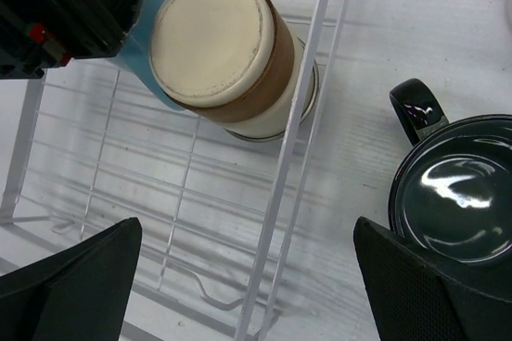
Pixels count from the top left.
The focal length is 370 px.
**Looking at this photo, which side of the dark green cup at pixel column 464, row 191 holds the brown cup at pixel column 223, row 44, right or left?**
left

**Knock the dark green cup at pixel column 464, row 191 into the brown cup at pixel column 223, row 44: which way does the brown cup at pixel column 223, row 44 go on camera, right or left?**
left

